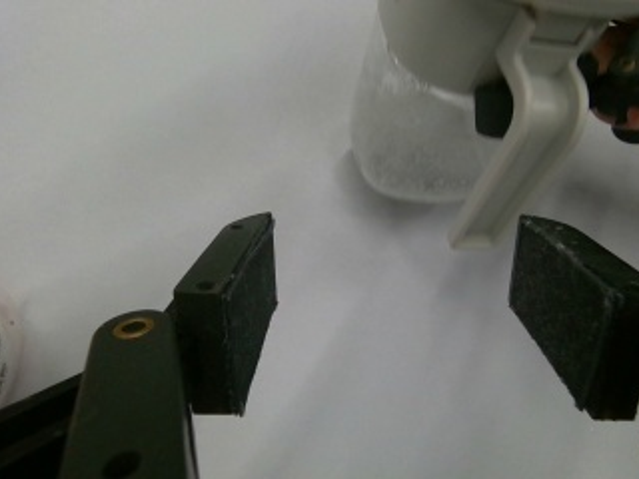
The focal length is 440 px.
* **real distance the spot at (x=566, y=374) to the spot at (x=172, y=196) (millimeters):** 190
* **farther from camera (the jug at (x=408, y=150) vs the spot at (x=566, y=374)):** jug at (x=408, y=150)
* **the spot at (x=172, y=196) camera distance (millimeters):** 220
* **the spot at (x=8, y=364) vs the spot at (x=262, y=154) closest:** spot at (x=8, y=364)
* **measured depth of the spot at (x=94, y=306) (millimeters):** 187
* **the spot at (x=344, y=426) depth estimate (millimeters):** 177
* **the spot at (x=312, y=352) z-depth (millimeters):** 190
